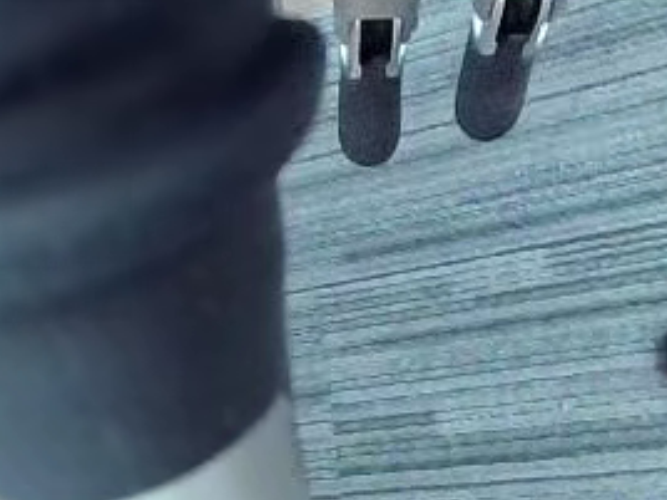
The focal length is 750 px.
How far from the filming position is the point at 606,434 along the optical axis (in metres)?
0.57

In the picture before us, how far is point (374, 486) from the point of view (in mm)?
609

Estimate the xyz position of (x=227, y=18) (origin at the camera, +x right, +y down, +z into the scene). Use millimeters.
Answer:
(-8, -17, 55)

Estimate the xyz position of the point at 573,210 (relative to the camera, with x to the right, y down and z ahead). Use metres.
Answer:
(0.182, -0.029, 0.600)

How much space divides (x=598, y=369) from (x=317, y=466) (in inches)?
9.27

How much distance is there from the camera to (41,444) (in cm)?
6.4

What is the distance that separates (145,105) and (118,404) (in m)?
0.03

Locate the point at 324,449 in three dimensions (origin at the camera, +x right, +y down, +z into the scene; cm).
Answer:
(-0.8, 16.8, 62.7)

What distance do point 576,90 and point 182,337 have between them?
60.1 cm

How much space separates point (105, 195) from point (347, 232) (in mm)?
598

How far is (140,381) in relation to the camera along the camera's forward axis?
2.39 inches

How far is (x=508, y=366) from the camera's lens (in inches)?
23.38

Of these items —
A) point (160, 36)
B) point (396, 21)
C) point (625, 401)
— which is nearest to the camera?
point (160, 36)

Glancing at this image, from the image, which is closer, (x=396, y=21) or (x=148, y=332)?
(x=148, y=332)

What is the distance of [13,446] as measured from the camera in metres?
0.06

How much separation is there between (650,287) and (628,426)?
0.339ft

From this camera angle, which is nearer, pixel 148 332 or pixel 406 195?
pixel 148 332

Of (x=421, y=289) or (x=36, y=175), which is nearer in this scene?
(x=36, y=175)

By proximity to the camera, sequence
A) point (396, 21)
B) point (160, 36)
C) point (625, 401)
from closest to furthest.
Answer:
point (160, 36) < point (396, 21) < point (625, 401)

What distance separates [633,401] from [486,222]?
17.3 centimetres

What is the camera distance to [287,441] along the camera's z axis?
0.08 meters

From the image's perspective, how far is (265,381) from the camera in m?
0.07

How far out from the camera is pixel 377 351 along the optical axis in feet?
2.06
